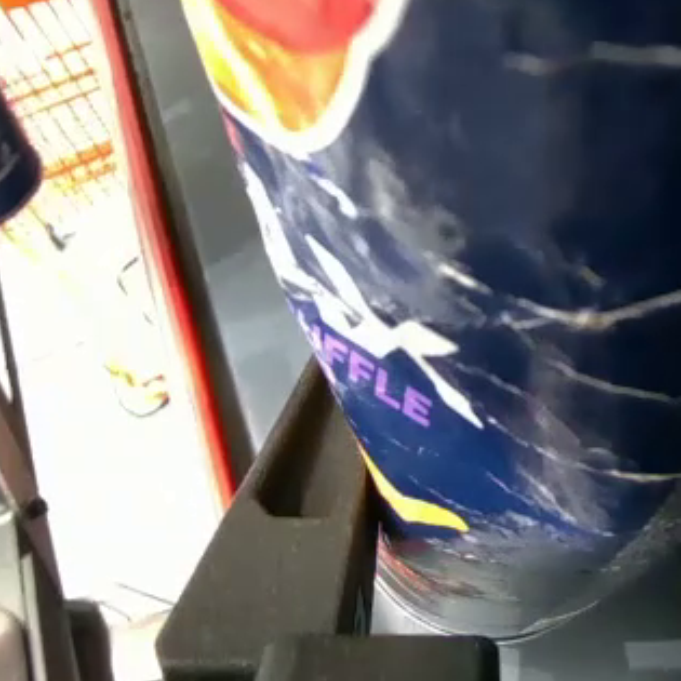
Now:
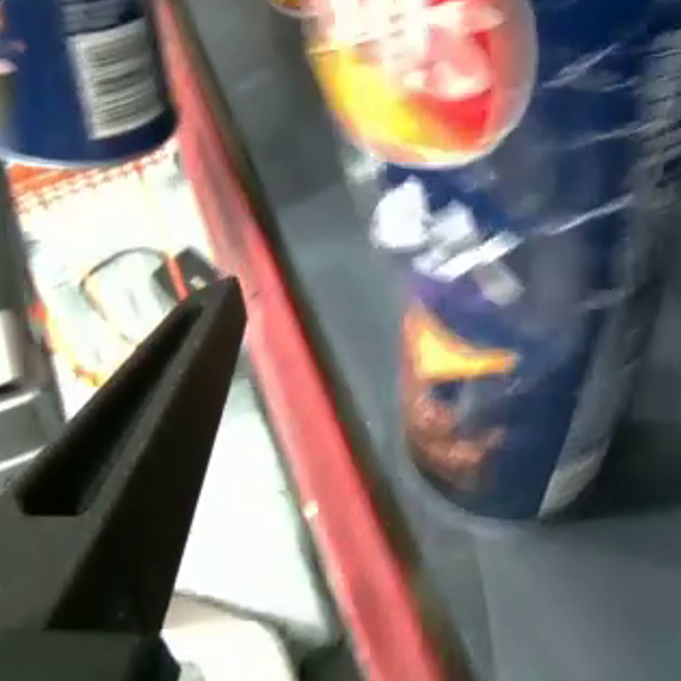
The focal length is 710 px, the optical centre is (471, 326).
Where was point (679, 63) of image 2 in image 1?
moved
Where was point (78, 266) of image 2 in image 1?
[113, 261]
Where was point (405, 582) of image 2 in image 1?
out of view
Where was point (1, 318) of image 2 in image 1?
out of view
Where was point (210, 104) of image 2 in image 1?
[148, 142]
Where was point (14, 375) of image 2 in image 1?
out of view
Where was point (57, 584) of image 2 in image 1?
on the gripper
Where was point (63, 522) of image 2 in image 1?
on the gripper
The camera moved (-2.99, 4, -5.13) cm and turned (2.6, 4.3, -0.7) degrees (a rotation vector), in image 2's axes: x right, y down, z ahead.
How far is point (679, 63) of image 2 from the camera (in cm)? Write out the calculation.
In image 1: it moved, so can't triangulate
Depth by eye: about 8.3 cm
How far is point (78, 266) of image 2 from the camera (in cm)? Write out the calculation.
In image 1: (113, 261)
Lens distortion: small
With the camera's turn undone = (113, 261) rotated by (-2.6, -4.3, 0.7) degrees = (45, 286)
Disparity in x = 45 - 78 = -33 px
Pixels from centre = 45 - 471 = -426 px
Depth = (focal length * move right - pixels from centre * move ahead) / disparity = (710 * (-2.99) - (-426) * (-5.13)) / (-33) = (-2122.9 - 2185.38) / (-33) = -4308.28 / (-33) = 130.6 cm
